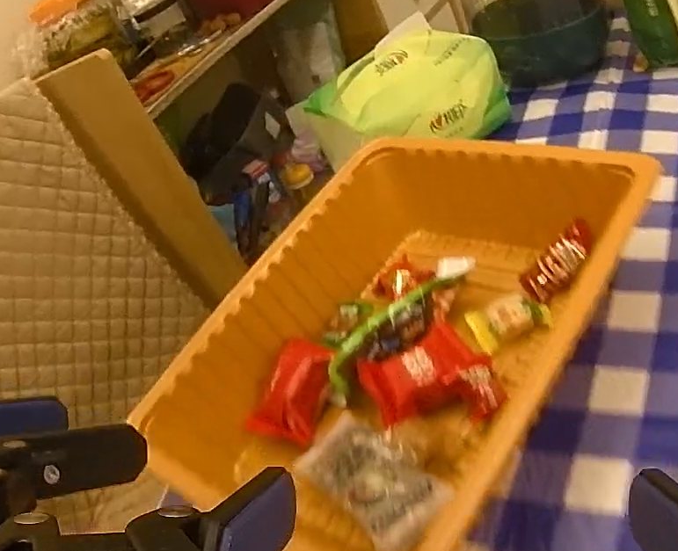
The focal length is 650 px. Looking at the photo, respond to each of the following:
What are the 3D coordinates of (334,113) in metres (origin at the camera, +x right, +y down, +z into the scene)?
(-0.006, -0.123, 0.496)

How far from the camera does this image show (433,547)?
221 millimetres

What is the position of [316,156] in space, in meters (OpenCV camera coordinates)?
(-0.046, -0.219, 1.212)

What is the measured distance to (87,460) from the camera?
184 mm

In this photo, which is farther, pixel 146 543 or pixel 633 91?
pixel 633 91

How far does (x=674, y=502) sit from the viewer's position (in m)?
0.097

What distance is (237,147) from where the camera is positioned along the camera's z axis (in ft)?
3.900

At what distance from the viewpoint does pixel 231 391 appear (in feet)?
1.274

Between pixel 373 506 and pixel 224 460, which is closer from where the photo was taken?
pixel 373 506

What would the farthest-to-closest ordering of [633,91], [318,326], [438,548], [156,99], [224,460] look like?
[156,99], [633,91], [318,326], [224,460], [438,548]

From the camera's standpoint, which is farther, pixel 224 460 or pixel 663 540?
pixel 224 460

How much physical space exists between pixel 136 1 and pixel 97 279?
0.508 m

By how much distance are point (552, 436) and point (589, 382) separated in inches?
1.44

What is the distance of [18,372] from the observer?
0.820 metres

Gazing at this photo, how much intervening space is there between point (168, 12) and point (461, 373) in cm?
91.7

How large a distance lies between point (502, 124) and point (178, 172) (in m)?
0.503

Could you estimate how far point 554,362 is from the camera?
0.259 m

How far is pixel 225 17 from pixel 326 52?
1.093ft

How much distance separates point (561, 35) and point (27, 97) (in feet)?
2.279

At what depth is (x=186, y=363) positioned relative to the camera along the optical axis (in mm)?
374

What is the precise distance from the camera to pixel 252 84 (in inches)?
53.60

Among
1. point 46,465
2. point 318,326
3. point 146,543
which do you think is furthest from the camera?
point 318,326

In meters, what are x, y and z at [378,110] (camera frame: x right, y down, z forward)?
(0.027, -0.122, 0.476)
